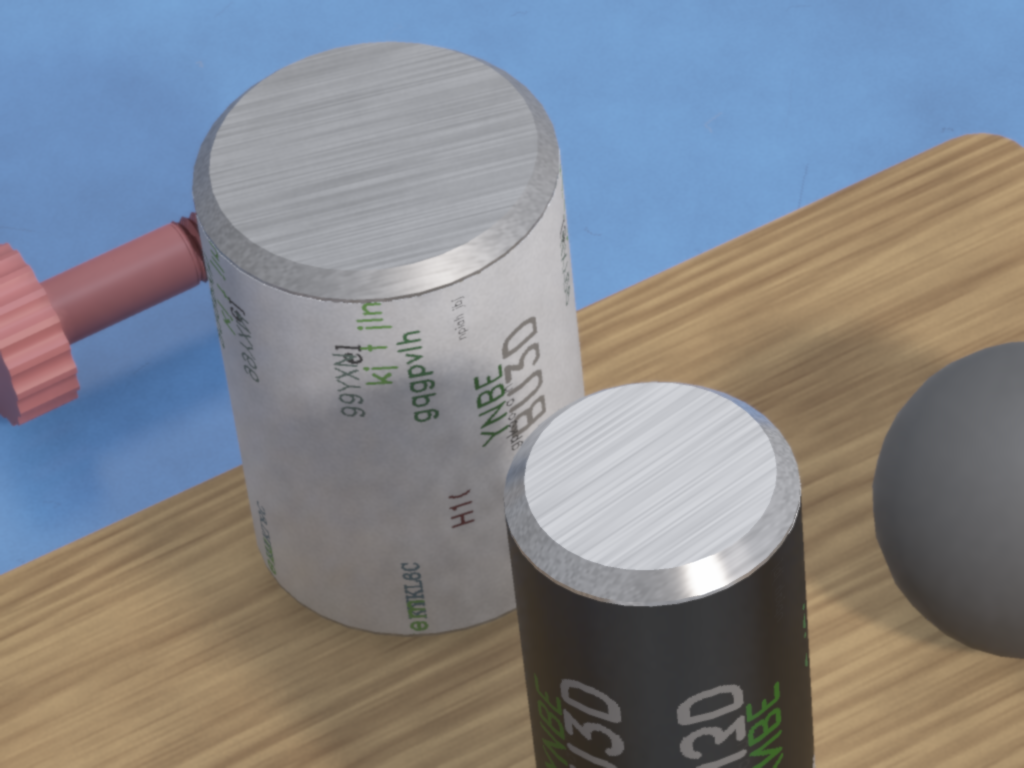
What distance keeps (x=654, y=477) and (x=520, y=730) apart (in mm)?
148

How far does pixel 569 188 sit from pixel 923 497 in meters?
0.173

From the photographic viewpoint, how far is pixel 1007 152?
3.405 ft

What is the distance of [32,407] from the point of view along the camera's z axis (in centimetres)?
98.7

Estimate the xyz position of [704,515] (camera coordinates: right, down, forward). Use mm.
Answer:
(34, 23, 789)

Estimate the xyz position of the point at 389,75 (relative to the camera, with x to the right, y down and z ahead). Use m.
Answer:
(-0.025, -0.063, 0.910)

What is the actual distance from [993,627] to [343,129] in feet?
0.540

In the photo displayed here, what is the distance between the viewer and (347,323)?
2.879 feet

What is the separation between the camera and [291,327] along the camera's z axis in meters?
0.884

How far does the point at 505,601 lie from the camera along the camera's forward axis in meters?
0.945

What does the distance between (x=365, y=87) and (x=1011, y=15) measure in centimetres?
22.2

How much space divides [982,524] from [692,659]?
0.117 m

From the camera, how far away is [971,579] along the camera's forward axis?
2.938 feet

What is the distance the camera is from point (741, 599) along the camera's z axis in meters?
0.788

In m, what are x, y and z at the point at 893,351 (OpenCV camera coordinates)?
(0.085, -0.007, 0.997)

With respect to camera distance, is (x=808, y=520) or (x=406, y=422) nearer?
(x=406, y=422)

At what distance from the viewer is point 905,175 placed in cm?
103.5

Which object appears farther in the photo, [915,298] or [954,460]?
[915,298]

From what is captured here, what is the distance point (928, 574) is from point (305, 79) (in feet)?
0.529

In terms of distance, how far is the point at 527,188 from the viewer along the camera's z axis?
0.885 m
